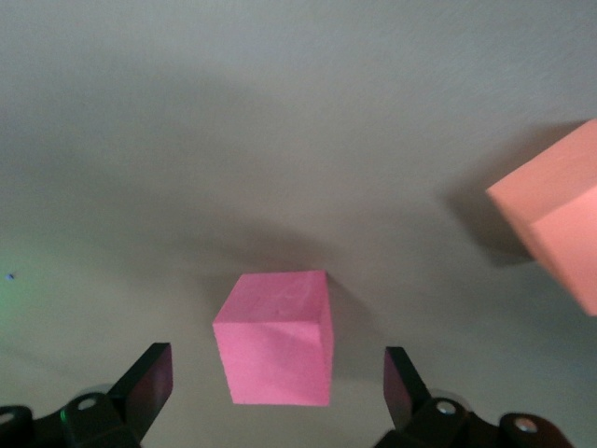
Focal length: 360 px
Prompt: Which direction, left or right, in the camera's frame, would you tell someone to slide the pinkish-red block at pixel [548, 198] so it sits level with the gripper side to side?
Response: left

Prompt: Would a robot that believes the small matte pink foam cube at pixel [272, 326] is further right than the pinkish-red block at pixel [548, 198] in this view be mistaken?
Response: yes

